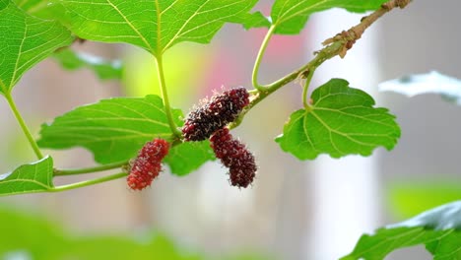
**Question:** Give me the range from the camera to the mulberry fruit at column 215, row 114. Measure in cm. Reply in plain English.
**Answer:** Around 34.2 centimeters.

**Question:** Estimate how far from the lens pixel column 441, row 224 is. Measure in cm. Reply in plain English.
**Answer:** It's roughly 34.1 centimeters from the lens.

**Question:** distance from camera to pixel column 307, row 144, in cm? Reply in plain English.
**Answer:** Depth: 38.7 centimeters.

**Question:** How far are the mulberry fruit at column 215, row 114 and pixel column 307, row 144 from each other, in cm? Reply in plain English.
**Answer:** Straight line: 5.6 centimeters.

**Question:** What's the camera's distance to pixel column 385, row 122, in cm? Reply in plain English.
**Answer:** Approximately 37.8 centimeters.

**Question:** Pixel column 103, row 28 is how far from the camera, in cm? Reply in plain English.
**Answer:** The camera is 34.1 centimeters from pixel column 103, row 28.

